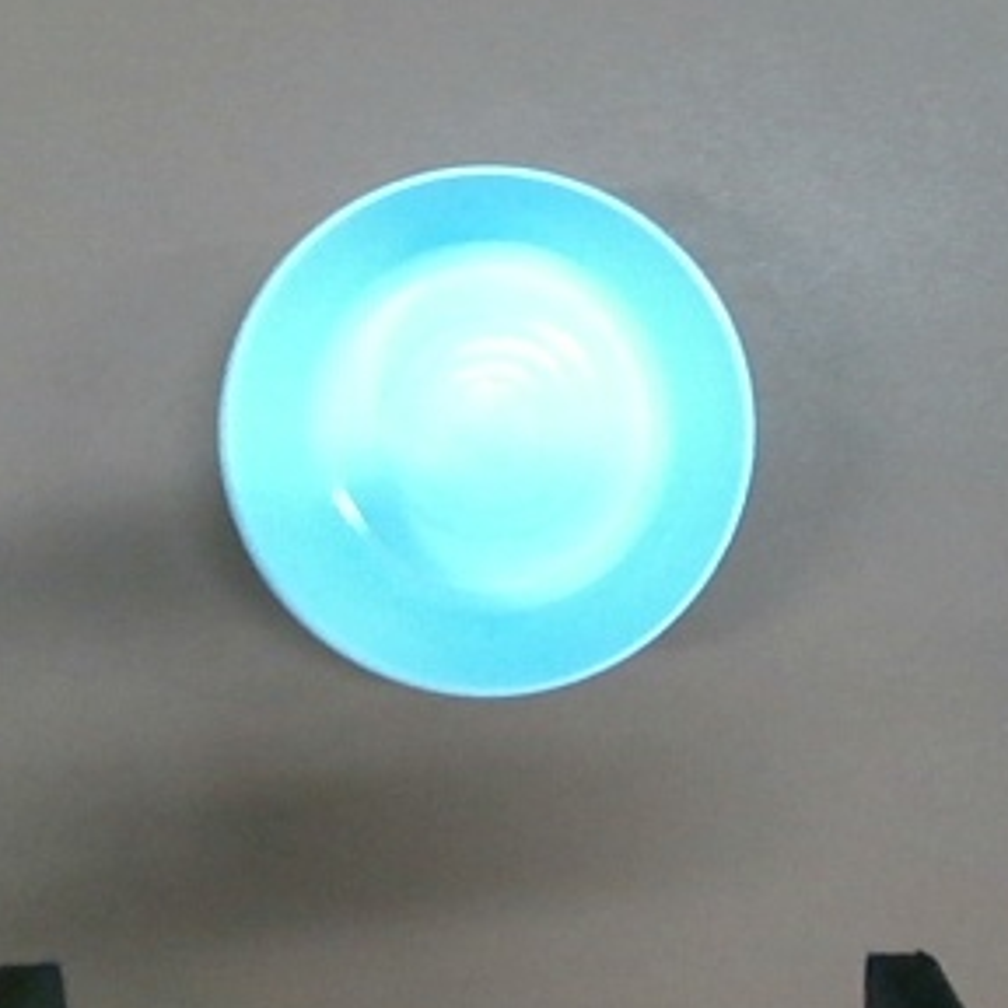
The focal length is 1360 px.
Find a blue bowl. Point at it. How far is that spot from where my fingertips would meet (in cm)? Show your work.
Where the fingertips would meet: pixel (468, 988), depth: about 16.4 cm
Blue bowl: pixel (488, 432), depth: about 34.7 cm
Ahead = object depth - fingertip depth = 34.7 - 16.4 = 18.3 cm
Right of the fingertips: about -0.7 cm
Down from the fingertips: about -7.6 cm
Total distance = sqrt(ahead^2 + right^2 + down^2) = sqrt(18.3^2 + (-0.7)^2 + (-7.6)^2) = 19.8 cm
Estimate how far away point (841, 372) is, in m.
0.352
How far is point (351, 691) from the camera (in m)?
0.353
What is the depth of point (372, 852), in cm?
35.6
